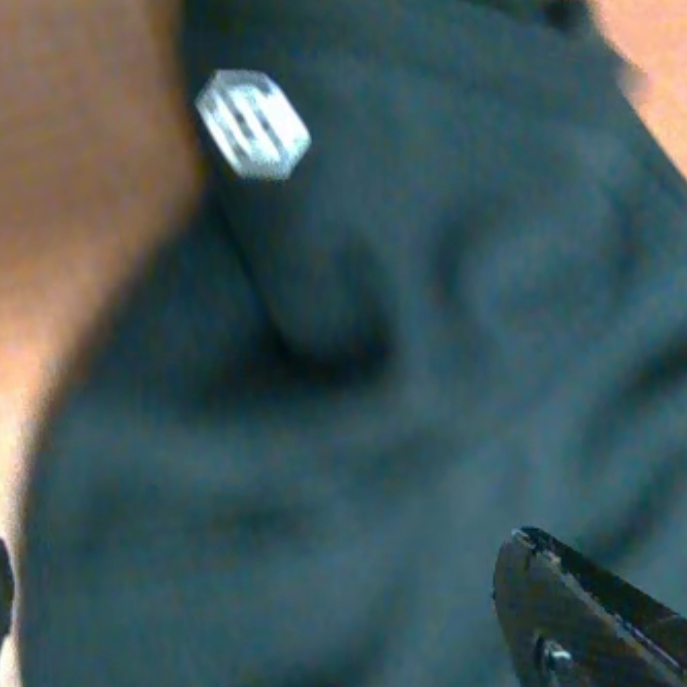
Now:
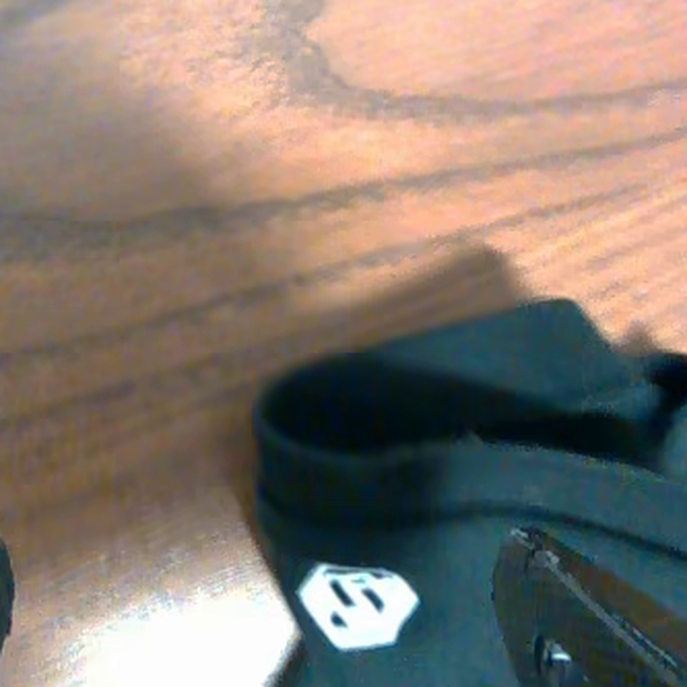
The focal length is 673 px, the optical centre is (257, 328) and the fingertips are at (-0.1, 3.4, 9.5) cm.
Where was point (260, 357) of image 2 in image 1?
out of view
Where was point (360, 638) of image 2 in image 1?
[257, 170]
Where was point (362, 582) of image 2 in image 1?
[253, 102]
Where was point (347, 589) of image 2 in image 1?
[244, 112]
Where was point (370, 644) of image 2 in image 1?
[265, 177]
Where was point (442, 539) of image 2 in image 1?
[336, 69]
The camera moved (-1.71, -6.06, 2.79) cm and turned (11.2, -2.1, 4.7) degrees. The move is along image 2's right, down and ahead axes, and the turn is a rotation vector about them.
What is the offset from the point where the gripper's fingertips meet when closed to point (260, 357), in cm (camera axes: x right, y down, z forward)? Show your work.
Same point in image 1: out of view, so can't triangulate
Depth ≈ 13.3 cm
Right of the camera = (x - centre x) · depth / focal length = (260 - 257) · 13.3 / 673 = 0.1 cm
Down from the camera = (y - centre y) · depth / focal length = (357 - 328) · 13.3 / 673 = 0.6 cm
Offset = (right, down, depth) - fingertips = (0.1, 0.6, 13.3) - (-0.1, 3.4, 9.5) = (0.2, -2.8, 3.8) cm
Between the fingers? no
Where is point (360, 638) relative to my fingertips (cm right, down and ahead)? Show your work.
Same point in image 1: (257, 170)
Lens distortion: small
Corrected for the turn = (257, 170) rotated by (-11.2, 2.1, -4.7) degrees = (274, 304)
Disparity in y = 304 - 638 = -334 px
Pixels from centre = 304 - 328 = -24 px
Depth = (focal length · move down - pixels from centre · move ahead) / disparity = (673 · (-6.06) - (-24) · 2.79) / (-334) = (-4078.38 - (-66.96)) / (-334) = -4011.42 / (-334) = 12.0 cm
Right of the camera = (x - centre x) · depth / focal length = (360 - 257) · 12.0 / 673 = 1.8 cm
Down from the camera = (y - centre y) · depth / focal length = (638 - 328) · 12.0 / 673 = 5.5 cm
Offset = (right, down, depth) - fingertips = (1.8, 5.5, 12.0) - (-0.1, 3.4, 9.5) = (1.9, 2.1, 2.5) cm
Between the fingers? no
